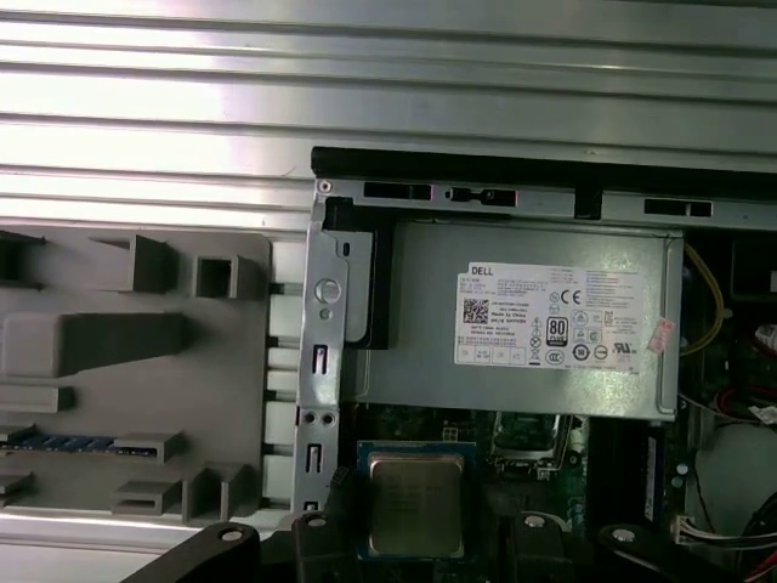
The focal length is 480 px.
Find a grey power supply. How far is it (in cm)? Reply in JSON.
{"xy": [533, 323], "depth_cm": 19.8}
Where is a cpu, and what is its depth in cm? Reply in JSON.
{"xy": [414, 503], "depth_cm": 14.8}
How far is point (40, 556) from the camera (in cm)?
35.1
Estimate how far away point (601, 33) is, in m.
0.364
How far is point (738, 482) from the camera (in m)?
0.343
